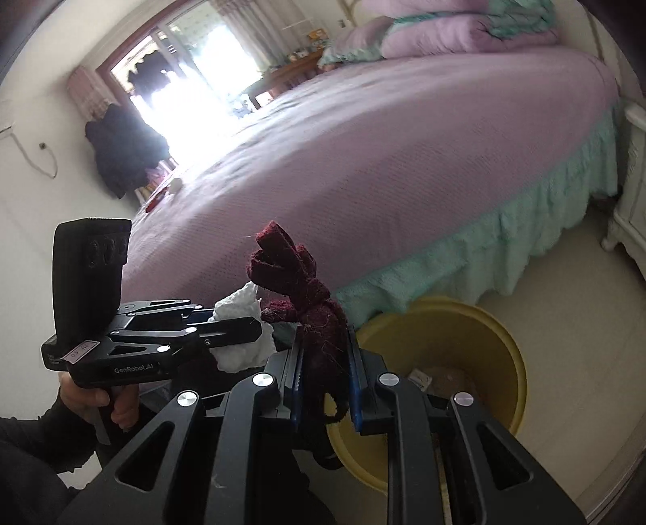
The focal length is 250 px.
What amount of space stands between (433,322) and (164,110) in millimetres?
3432

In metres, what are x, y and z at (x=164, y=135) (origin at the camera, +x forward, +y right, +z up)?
(2.011, -1.724, 1.497)

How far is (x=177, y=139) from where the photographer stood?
2.34 meters

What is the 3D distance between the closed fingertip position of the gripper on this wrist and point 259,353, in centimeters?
5.6

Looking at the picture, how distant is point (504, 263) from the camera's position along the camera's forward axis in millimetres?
354

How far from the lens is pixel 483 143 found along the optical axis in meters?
0.21

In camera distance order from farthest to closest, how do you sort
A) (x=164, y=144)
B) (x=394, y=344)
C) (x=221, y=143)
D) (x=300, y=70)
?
1. (x=164, y=144)
2. (x=300, y=70)
3. (x=221, y=143)
4. (x=394, y=344)

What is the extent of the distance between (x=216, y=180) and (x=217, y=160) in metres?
0.18

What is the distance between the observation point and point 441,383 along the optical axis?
44.1 centimetres

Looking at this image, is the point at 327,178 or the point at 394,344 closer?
the point at 327,178

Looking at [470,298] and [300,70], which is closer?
[470,298]

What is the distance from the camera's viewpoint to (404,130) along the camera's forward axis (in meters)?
0.23

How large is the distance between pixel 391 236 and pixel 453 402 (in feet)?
0.73

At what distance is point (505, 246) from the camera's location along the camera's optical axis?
328mm

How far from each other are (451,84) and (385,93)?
106 millimetres

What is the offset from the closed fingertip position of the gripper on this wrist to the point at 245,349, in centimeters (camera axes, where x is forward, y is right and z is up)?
(2.5, -5.2, -1.5)

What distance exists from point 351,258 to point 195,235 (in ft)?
0.63

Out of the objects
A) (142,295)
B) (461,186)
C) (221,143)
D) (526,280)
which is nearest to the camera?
(461,186)

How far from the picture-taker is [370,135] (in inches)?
9.54

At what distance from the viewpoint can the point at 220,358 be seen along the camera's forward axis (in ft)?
0.47

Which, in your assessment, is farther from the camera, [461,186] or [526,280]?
[526,280]

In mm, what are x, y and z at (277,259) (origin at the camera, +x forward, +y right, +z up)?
(120, -21, 6)

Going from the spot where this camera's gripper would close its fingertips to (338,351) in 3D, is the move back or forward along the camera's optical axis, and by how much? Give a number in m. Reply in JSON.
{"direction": "back", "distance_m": 0.029}

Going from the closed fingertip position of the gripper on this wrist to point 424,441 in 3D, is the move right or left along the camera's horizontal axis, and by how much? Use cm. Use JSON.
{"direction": "right", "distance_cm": 2.5}

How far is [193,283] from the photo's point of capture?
0.26m

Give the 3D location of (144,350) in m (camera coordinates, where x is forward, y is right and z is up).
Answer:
(0.115, -0.106, -0.047)

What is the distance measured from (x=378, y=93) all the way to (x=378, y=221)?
248mm
